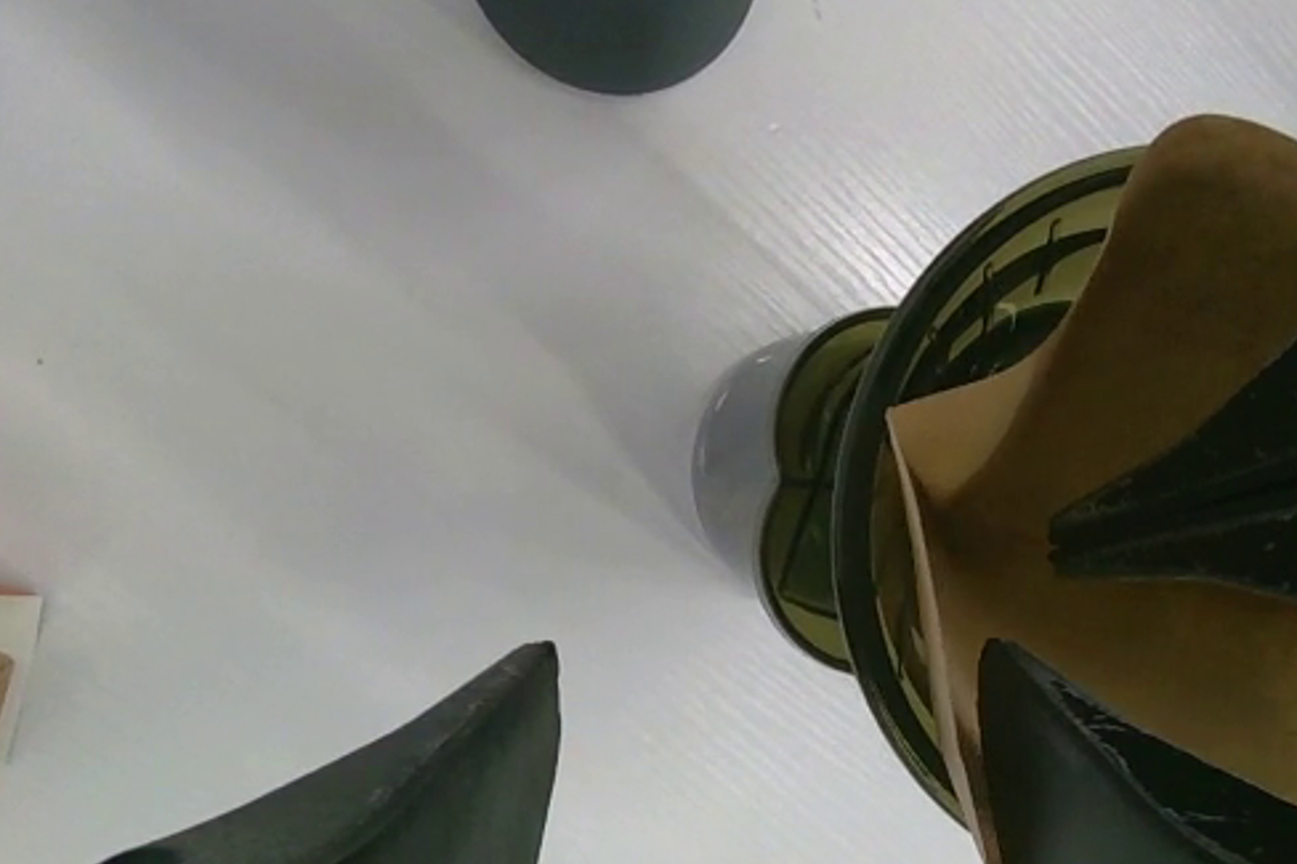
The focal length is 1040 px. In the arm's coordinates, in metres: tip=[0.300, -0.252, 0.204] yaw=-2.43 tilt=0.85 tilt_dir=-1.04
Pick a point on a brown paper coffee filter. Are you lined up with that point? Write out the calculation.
Brown paper coffee filter: pixel (1239, 237)
Spot straight below the gripper: (654, 563)
Error right in the image ≈ 0.065 m
Error up in the image ≈ 0.060 m
Image right, in the arm's axes = (cos(yaw), sin(yaw)) = (cos(-2.43), sin(-2.43)) = (-0.757, -0.653)
Image up, in the arm's axes = (-sin(yaw), cos(yaw)) = (0.653, -0.757)
Move = error right · image right + error up · image up = 0.065 · (-0.757, -0.653) + 0.060 · (0.653, -0.757) = (-0.010, -0.088) m
Target = tip + move = (0.300, -0.252) + (-0.010, -0.088) = (0.290, -0.340) m
Distance to move = √((-0.010)² + (-0.088)²) = 0.089 m
Lined up (within 0.02 m)? 0.089 ≥ 0.02, so no
